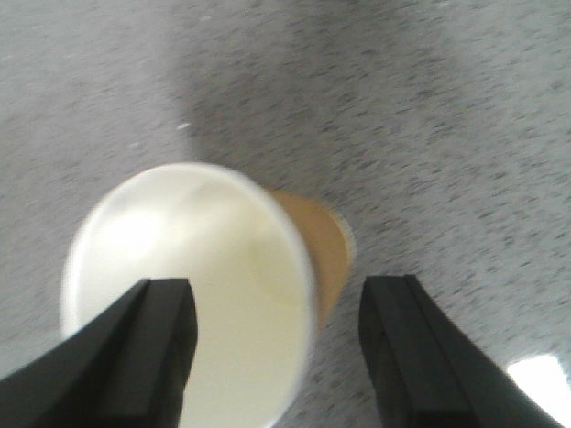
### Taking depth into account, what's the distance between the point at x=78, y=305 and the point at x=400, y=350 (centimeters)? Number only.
12

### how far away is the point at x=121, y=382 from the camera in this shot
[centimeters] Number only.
8

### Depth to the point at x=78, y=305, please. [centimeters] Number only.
16

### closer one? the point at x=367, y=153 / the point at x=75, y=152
point at x=367, y=153

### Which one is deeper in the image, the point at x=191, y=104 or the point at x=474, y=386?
point at x=191, y=104

